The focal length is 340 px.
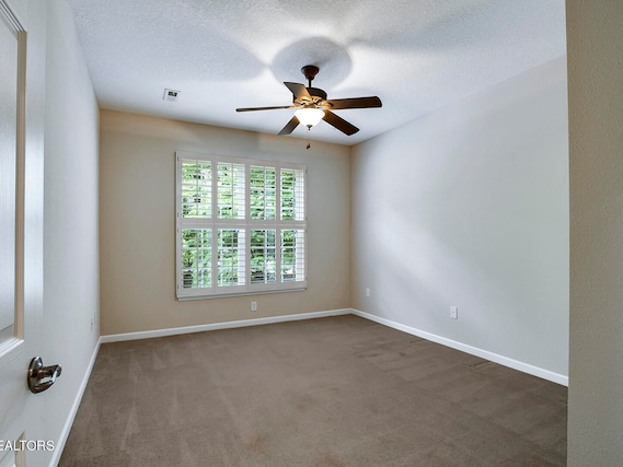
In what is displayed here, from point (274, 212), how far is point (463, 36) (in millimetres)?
3111

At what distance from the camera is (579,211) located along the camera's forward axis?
107 cm

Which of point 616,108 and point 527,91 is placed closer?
point 616,108

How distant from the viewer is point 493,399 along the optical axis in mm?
2587

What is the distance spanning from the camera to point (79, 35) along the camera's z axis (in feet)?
8.04

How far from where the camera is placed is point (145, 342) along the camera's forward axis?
3892mm

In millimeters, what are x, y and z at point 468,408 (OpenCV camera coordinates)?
(1125, 1261, 2453)

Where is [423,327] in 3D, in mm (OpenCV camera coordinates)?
(1366, 1155, 4167)

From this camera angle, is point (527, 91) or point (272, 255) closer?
point (527, 91)

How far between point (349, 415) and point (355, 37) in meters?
2.74

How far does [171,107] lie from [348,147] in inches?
110

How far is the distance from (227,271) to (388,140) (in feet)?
9.41

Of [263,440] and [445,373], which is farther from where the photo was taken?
[445,373]

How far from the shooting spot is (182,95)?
353 centimetres

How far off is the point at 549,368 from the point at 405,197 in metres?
2.36

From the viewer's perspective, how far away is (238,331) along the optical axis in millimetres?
4371

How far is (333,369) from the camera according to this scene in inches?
125

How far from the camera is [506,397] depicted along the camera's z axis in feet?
8.59

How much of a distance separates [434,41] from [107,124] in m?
3.59

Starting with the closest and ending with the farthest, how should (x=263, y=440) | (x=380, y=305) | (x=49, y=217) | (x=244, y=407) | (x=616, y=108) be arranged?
(x=616, y=108) → (x=49, y=217) → (x=263, y=440) → (x=244, y=407) → (x=380, y=305)

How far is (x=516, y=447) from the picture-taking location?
200 centimetres

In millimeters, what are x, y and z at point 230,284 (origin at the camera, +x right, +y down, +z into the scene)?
(-1098, 696, 4536)

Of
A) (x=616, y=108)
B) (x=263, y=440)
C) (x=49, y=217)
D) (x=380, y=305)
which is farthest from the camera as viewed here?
(x=380, y=305)
